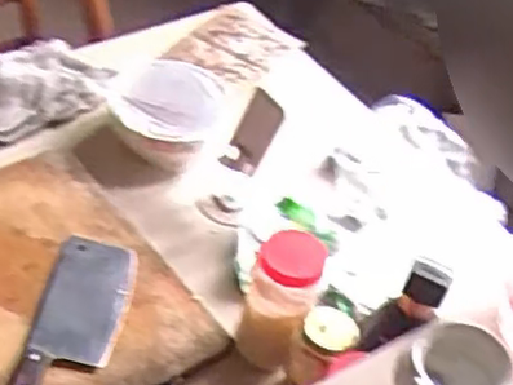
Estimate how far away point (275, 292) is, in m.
0.877
